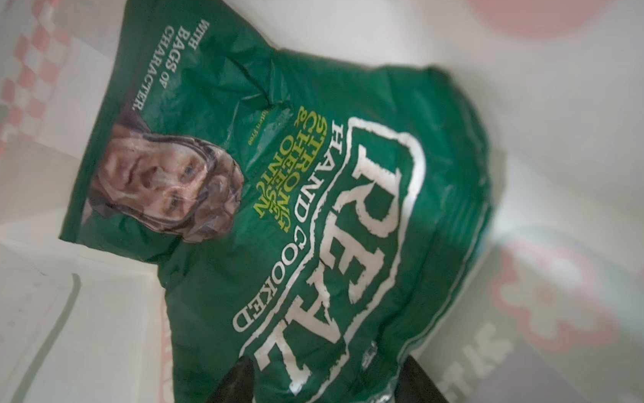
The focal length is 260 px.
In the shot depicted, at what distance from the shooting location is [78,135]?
142 mm

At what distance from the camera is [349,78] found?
0.105 metres

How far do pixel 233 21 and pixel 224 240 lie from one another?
0.104 m

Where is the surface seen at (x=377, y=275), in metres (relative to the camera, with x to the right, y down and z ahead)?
(0.021, 0.027, 0.096)

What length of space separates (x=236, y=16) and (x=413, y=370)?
160 millimetres

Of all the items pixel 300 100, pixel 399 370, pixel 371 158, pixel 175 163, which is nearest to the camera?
pixel 399 370

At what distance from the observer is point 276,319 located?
0.117 metres

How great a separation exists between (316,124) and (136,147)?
0.101m

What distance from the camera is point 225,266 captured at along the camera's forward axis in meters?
0.144

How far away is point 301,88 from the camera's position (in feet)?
0.411

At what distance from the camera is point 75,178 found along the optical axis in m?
0.149

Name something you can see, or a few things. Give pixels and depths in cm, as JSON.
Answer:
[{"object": "REAL crisp bag", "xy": [287, 175], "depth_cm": 12.9}]

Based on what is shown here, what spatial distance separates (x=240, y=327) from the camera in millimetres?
127

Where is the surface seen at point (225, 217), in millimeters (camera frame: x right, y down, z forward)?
(-57, 10, 152)

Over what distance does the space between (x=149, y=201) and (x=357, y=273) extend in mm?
131

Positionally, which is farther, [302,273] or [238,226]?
[238,226]

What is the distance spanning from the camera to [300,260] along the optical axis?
11.7cm

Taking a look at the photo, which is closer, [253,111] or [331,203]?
[331,203]
